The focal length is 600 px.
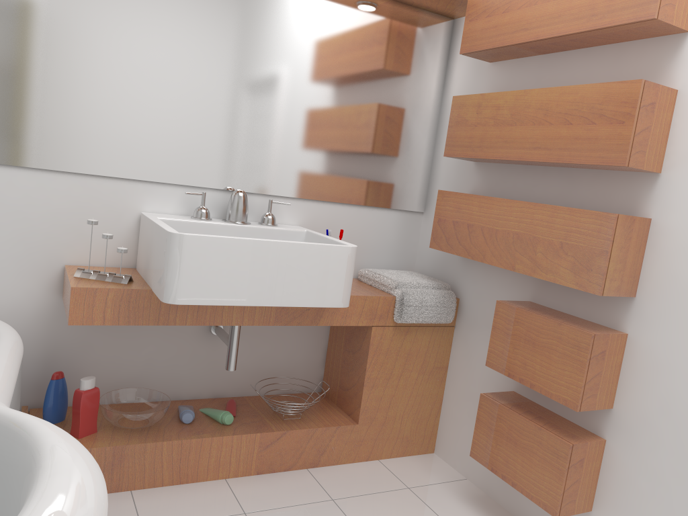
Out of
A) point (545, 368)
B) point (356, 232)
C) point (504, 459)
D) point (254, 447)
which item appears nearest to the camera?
point (545, 368)

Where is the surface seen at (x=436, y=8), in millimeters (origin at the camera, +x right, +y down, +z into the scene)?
(400, -1080, 2578)

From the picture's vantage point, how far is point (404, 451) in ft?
8.45

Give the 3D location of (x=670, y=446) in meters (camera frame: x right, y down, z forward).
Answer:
(0.94, 0.54, 1.71)

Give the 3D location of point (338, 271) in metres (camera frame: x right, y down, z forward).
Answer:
(-0.02, 0.05, 2.05)

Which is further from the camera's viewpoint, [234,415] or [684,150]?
[234,415]

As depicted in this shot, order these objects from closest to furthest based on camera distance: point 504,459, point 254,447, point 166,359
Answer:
point 504,459
point 254,447
point 166,359

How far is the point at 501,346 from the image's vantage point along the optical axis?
6.89 ft

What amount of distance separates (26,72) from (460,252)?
166 centimetres

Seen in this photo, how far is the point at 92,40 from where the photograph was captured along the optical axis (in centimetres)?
205

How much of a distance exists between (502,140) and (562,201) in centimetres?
30

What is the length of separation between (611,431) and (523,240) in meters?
0.67

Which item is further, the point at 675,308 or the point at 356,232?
the point at 356,232

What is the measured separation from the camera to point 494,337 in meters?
2.13

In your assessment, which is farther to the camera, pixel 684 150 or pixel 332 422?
pixel 332 422

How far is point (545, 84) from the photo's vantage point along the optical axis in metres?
2.20

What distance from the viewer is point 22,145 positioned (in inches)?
79.2

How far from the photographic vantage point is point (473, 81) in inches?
101

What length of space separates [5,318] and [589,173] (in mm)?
2078

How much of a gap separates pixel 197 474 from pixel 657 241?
1.72m

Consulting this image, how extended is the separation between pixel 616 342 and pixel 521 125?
793 millimetres

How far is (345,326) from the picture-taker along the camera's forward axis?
258cm

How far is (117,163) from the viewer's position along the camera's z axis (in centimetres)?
216
